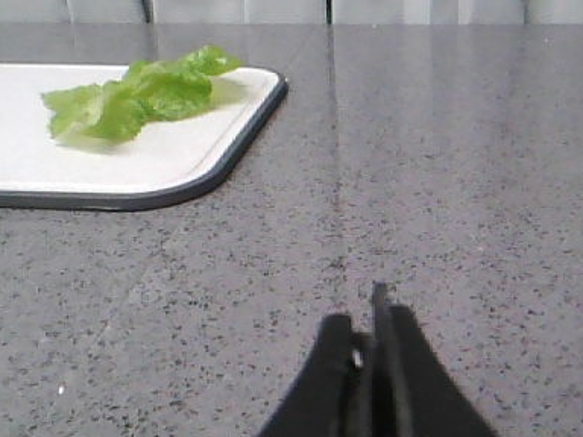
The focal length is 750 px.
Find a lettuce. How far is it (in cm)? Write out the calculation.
Location: (111, 113)
Edges: (49, 129), (240, 64)
Size in pixels = √((240 − 49)² + (129 − 64)²) = 202 px
True size ≈ 13.7 cm
Depth = focal length × true size / size in pixels = 750 × 13.7 / 202 = 50.9 cm
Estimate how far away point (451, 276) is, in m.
0.32
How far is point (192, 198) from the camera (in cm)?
39.8
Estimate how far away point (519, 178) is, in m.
0.42
